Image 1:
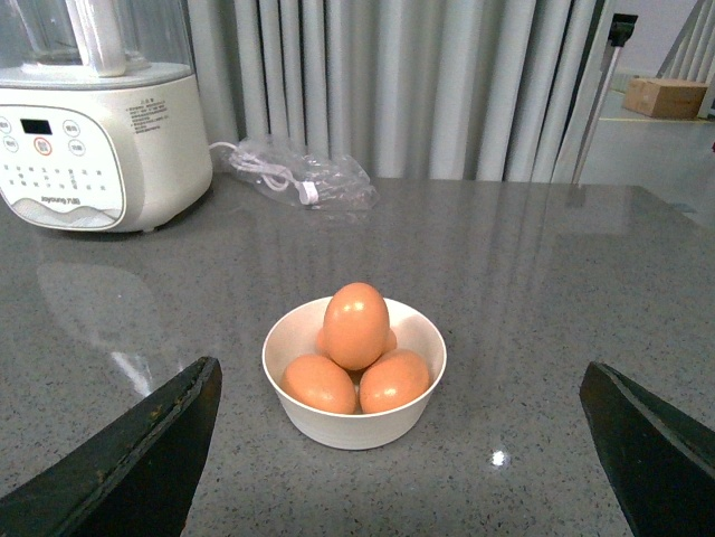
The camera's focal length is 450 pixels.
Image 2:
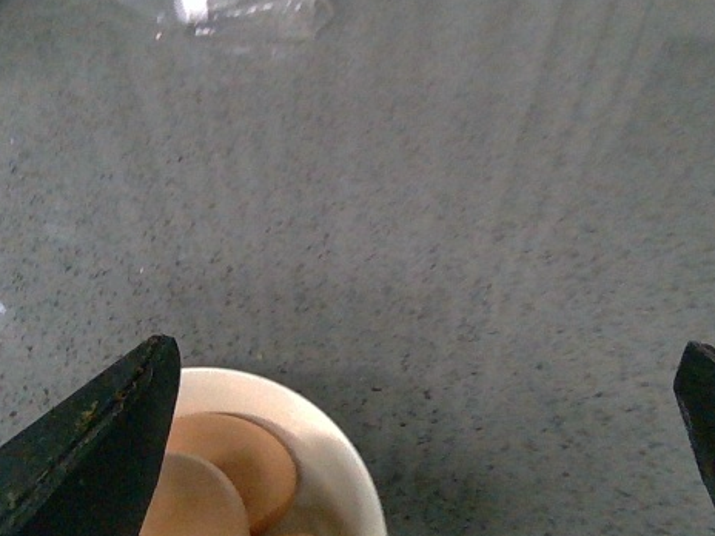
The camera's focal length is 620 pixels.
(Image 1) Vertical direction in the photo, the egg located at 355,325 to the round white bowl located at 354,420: down.
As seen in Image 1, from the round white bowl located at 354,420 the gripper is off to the right.
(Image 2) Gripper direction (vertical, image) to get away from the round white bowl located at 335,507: up.
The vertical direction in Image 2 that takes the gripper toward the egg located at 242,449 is down.
